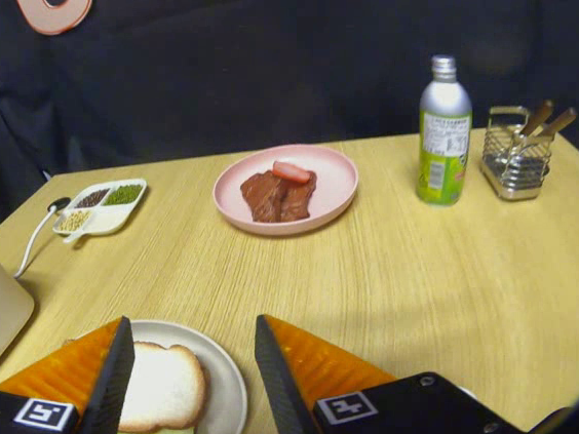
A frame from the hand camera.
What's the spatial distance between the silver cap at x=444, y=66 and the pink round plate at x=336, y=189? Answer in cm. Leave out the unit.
23.5
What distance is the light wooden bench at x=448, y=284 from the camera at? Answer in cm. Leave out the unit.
30.2
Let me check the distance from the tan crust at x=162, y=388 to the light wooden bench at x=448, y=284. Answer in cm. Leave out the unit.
27.2
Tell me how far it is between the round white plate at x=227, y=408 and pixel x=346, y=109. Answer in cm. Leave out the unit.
57.7
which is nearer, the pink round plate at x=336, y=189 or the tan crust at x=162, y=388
tan crust
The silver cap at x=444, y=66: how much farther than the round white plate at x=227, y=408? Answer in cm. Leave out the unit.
7.6
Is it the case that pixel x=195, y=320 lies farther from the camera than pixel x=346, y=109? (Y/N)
N
